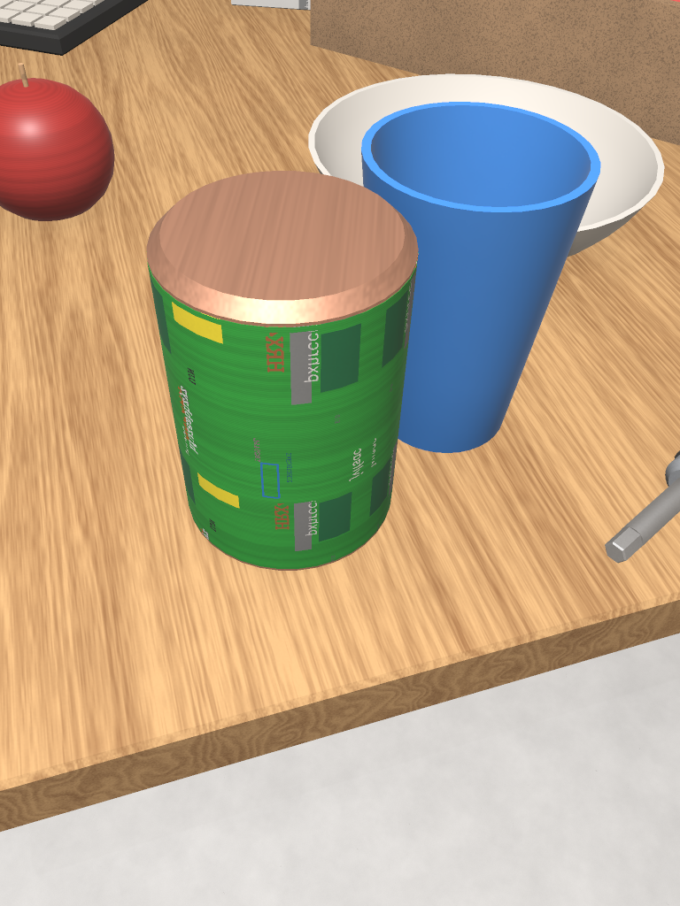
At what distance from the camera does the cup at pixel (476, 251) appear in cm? 23.8 centimeters
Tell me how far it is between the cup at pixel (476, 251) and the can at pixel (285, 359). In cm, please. 7.4 centimeters
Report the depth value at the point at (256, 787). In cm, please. 98.9 centimeters
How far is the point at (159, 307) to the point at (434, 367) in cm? 10.3 centimeters
